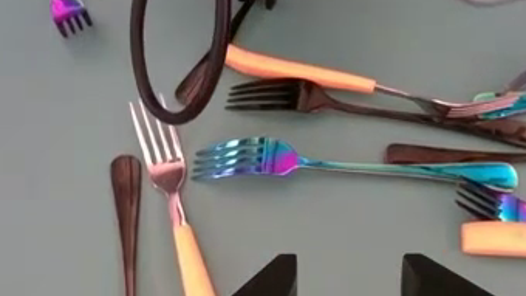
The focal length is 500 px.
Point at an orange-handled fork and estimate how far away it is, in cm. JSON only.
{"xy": [260, 65], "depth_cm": 33.6}
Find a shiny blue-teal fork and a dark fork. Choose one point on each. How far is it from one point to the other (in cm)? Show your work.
Shiny blue-teal fork: pixel (257, 155), depth ≈ 30.0 cm
Dark fork: pixel (271, 95), depth ≈ 33.0 cm
Difference across the image ≈ 4.2 cm
Depth difference = 33.0 - 30.0 = 3.0 cm
Distance = sqrt(difference across the image^2 + depth difference^2) = sqrt(4.2^2 + 3.0^2) = 5.2 cm
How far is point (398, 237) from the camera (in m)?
0.299
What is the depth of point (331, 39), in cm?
36.2
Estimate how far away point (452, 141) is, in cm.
32.6
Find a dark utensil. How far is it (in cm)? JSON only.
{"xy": [127, 166], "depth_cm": 31.6}
